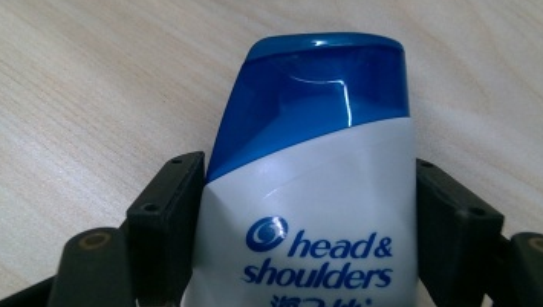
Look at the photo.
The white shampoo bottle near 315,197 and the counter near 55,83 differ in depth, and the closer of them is the white shampoo bottle.
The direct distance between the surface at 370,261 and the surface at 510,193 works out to 7.5cm.
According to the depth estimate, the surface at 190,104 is 11.0cm from the camera.
